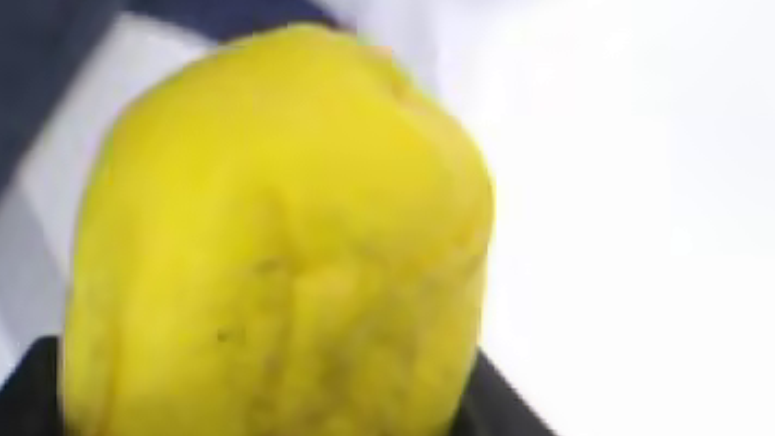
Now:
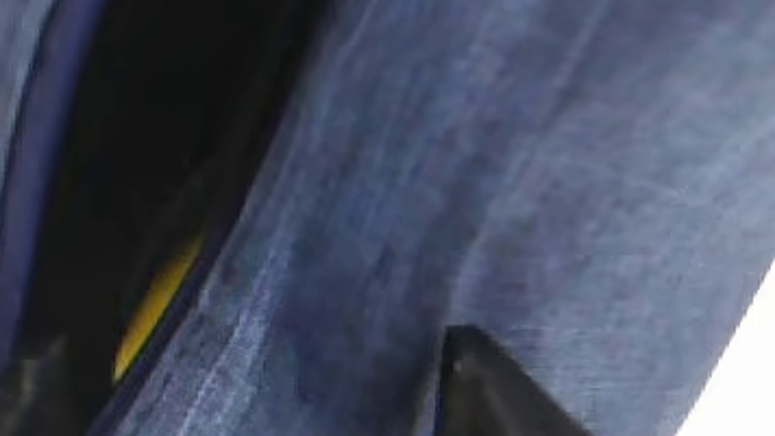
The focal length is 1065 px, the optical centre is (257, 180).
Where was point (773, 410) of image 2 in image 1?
out of view
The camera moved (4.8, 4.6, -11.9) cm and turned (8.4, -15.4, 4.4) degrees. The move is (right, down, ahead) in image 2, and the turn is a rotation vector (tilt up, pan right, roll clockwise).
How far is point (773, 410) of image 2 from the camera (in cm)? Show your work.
In image 1: out of view, so can't triangulate
Depth ≈ 26.9 cm
